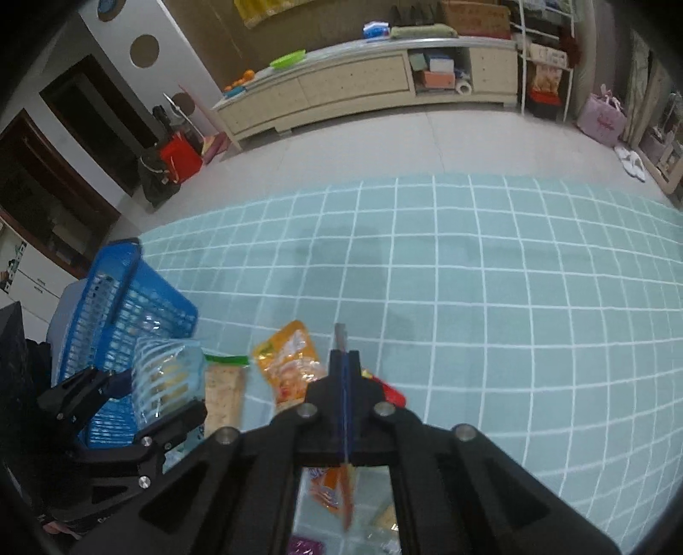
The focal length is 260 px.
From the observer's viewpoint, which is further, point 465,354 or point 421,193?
point 421,193

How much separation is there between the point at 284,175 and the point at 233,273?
0.982 metres

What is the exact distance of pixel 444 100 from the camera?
39.91 inches

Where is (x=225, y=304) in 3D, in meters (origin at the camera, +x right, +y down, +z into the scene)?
(-0.147, 0.017, 0.299)

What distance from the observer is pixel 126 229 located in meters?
1.659

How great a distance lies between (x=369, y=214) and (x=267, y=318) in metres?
0.164

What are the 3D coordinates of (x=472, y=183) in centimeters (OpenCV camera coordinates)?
(15.6, -12.9, 26.9)

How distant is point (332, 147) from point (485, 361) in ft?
3.986

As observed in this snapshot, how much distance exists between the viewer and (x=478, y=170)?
830 mm

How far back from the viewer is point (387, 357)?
219 millimetres

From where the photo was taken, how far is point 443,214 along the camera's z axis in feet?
0.865

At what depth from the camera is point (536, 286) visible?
0.658 ft

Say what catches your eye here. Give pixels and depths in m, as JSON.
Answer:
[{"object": "long cracker packet", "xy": [221, 397], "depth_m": 0.232}, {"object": "grey tiled floor", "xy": [385, 136], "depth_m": 1.057}, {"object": "pale green mat", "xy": [468, 273], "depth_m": 0.229}, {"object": "orange snack packet", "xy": [290, 362], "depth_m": 0.237}, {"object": "blue basket", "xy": [128, 299], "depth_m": 0.195}]

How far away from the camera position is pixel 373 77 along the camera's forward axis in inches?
38.22

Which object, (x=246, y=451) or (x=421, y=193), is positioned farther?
(x=421, y=193)

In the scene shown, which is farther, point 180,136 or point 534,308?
point 180,136

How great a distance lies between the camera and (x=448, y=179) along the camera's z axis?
28.2 cm

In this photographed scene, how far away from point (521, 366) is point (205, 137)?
2207 millimetres
